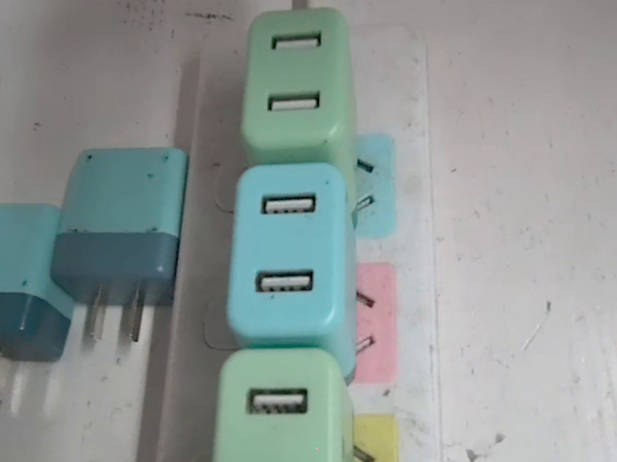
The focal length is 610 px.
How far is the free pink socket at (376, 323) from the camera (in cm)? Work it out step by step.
Actual span ~ 3.3 cm
Edge pixels: (375, 383), (378, 263)
Span in pixels = sqrt((378 - 375)**2 + (383 - 263)**2) = 120 px
Depth = focal length * actual span / span in pixels = 610 * 3.3 / 120 = 16.8 cm
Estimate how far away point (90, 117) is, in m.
0.246
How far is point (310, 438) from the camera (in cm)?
12.1
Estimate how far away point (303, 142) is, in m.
0.142
